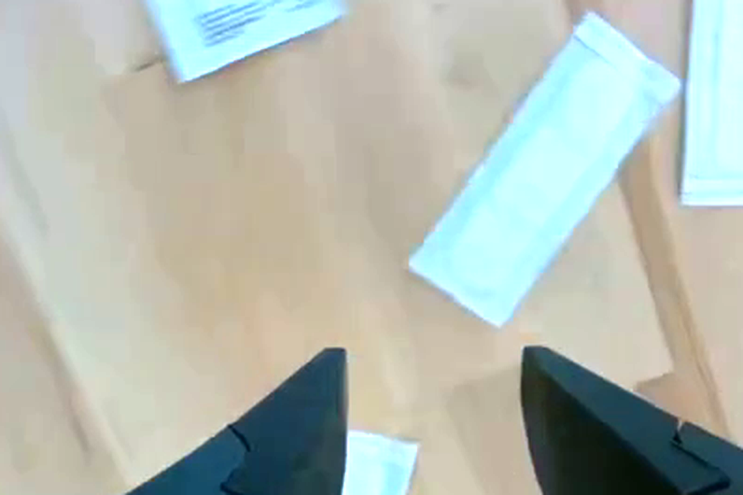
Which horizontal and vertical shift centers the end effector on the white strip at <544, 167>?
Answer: right 3.4 centimeters; up 2.3 centimeters
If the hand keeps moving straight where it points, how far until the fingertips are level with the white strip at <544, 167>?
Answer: 8.3 centimeters
